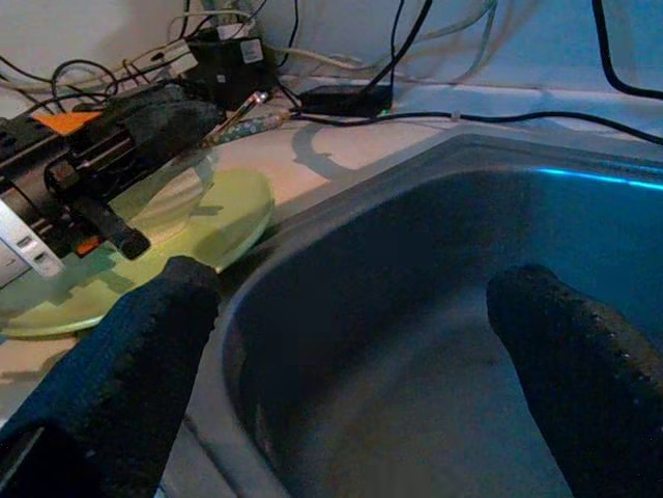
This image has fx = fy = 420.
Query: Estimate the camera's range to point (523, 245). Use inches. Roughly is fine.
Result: 15 in
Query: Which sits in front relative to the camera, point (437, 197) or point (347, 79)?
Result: point (437, 197)
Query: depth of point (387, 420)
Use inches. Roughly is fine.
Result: 14 in
